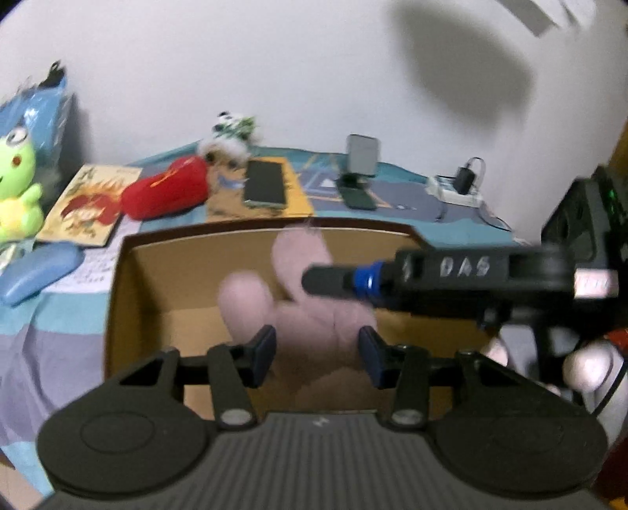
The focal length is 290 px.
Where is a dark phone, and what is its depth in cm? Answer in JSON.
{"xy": [265, 190], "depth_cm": 48.5}
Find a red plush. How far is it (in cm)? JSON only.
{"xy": [179, 188], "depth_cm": 39.4}
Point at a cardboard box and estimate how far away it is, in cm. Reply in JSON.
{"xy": [168, 273], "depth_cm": 24.9}
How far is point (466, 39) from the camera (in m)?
0.469
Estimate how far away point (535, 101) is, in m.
0.608
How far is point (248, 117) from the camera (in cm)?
52.4
